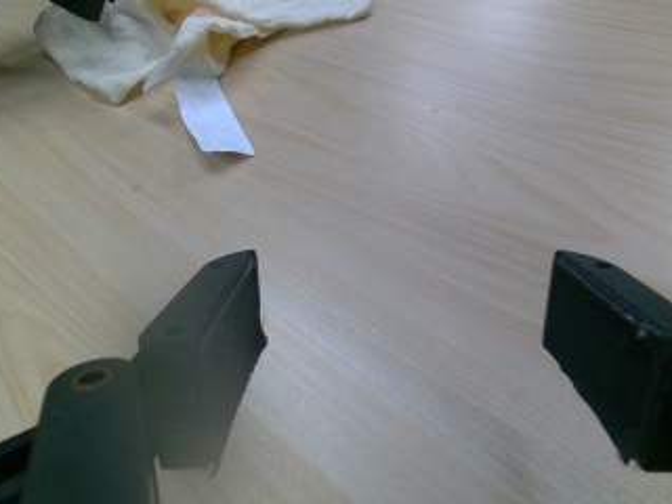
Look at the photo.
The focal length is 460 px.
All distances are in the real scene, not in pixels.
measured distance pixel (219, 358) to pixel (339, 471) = 7.8 cm
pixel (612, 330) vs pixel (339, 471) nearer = Pixel (612, 330)
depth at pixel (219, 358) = 7.6 cm
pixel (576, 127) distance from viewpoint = 21.4 cm
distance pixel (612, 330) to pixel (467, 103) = 19.3 cm
